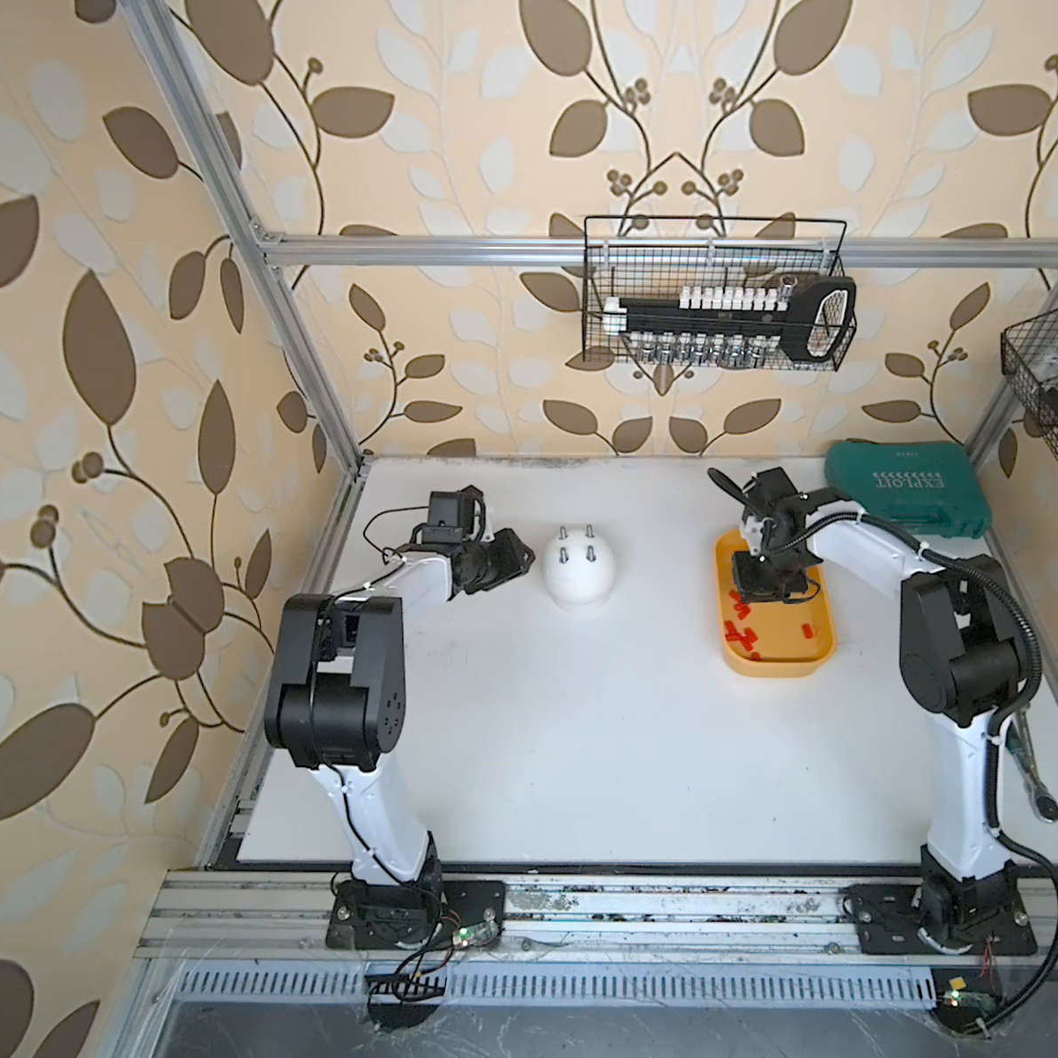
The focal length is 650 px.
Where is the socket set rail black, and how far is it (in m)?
(751, 324), 0.848 m
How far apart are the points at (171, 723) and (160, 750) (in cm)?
3.2
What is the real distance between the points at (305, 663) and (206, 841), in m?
0.542
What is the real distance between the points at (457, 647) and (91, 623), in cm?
44.1
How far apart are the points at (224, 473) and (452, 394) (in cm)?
38.2
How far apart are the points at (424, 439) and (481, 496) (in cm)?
36.2
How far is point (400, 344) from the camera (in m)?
1.078
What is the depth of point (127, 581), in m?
0.717
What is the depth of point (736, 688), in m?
0.944
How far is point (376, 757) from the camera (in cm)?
53.9
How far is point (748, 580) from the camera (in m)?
0.910
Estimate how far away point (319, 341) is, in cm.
107.5
